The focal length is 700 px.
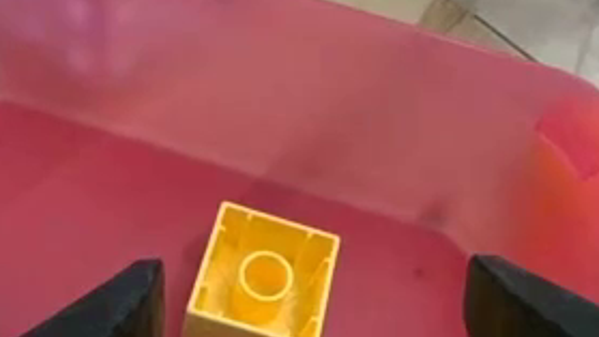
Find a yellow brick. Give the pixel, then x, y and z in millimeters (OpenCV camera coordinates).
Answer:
(263, 282), at (-9, 28, 173)

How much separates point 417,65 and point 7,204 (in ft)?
0.386

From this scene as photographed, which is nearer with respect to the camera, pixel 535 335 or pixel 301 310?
pixel 535 335

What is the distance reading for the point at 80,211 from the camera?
194mm

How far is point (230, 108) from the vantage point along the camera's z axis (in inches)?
7.82

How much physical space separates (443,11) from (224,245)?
148mm

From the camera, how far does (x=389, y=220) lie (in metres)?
0.216

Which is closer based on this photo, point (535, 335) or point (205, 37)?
point (535, 335)

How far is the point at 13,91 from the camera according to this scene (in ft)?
0.675

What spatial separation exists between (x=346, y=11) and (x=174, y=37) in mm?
47

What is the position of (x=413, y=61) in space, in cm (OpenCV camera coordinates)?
(2.8, -2.7, 17.4)

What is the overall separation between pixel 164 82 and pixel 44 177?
0.045 meters

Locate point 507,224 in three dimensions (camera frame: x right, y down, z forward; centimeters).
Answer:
(5.9, 1.6, 20.3)

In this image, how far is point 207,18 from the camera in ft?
0.575

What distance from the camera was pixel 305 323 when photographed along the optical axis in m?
0.169

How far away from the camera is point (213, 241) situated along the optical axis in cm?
17.1

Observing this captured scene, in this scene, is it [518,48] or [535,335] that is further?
[518,48]

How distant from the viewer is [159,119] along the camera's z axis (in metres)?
0.206
